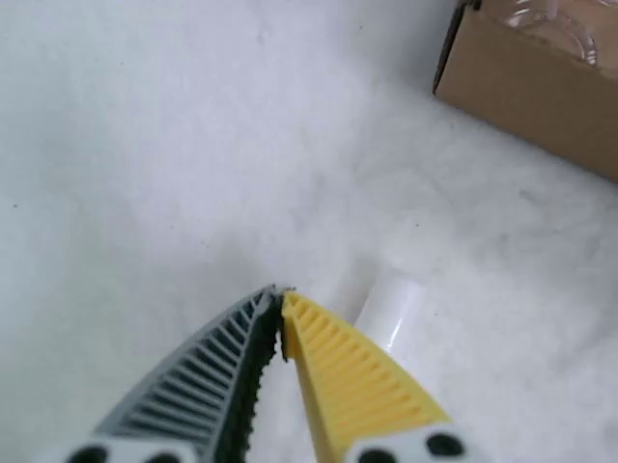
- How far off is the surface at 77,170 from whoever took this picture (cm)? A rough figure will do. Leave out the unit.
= 21
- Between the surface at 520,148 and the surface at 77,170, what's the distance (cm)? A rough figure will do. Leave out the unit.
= 19
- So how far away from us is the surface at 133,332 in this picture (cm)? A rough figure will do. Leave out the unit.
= 18
